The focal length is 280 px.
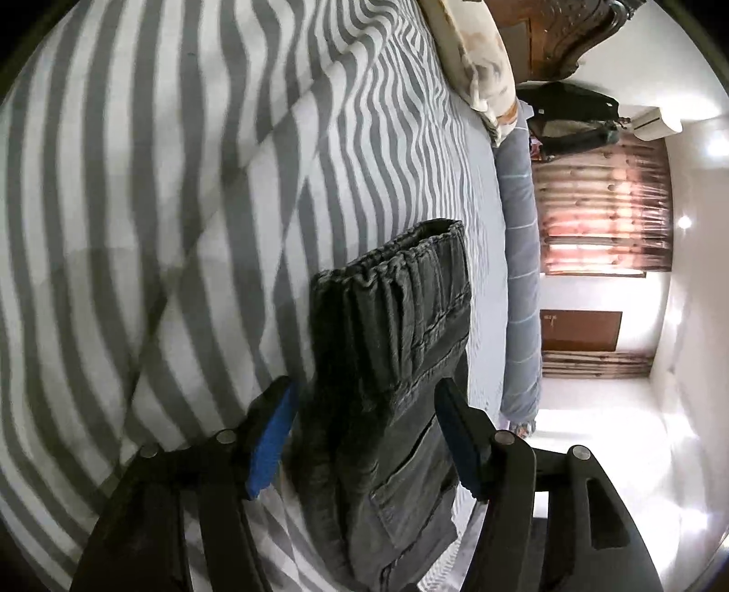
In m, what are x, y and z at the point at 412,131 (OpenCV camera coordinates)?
(0.033, -0.128, 0.174)

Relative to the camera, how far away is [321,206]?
10.6 cm

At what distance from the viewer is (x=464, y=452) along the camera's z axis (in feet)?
0.25

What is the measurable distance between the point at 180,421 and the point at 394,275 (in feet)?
0.30

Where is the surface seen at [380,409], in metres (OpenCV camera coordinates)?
(0.006, 0.040, 0.108)

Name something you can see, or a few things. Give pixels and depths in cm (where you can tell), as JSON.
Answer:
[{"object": "shiny white floor", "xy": [592, 432], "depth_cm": 237.9}, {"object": "rolled blue-grey blanket", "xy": [520, 273], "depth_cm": 95.1}, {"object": "curtained window", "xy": [601, 205]}, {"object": "pants", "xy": [391, 364], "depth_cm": 10.8}, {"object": "elastic waistband", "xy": [391, 264]}]

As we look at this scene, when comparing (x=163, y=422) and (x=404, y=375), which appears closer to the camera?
(x=163, y=422)

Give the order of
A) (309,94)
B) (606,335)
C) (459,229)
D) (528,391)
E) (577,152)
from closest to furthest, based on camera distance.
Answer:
(309,94), (459,229), (528,391), (577,152), (606,335)

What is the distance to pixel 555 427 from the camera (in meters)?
2.71

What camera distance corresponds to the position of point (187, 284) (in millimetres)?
66

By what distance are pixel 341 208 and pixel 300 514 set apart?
147 mm

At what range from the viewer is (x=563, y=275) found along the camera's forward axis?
9.812 ft

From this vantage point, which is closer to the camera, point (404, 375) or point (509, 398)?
point (404, 375)

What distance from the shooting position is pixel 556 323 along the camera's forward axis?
330.0 centimetres

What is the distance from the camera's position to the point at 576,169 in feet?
7.66

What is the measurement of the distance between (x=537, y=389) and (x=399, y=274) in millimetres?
1426

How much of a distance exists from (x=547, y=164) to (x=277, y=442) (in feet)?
12.11

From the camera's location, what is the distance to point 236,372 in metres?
0.08
